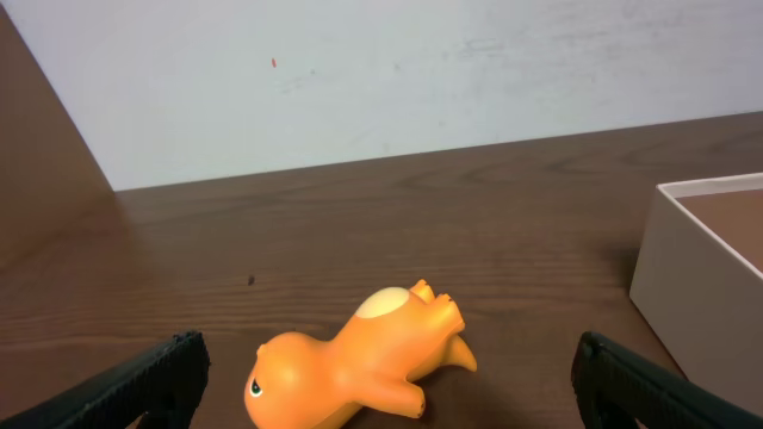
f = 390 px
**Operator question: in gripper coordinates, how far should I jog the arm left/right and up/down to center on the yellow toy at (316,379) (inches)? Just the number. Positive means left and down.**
[1.5, 4.2]

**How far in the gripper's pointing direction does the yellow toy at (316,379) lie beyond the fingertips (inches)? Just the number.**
3.3

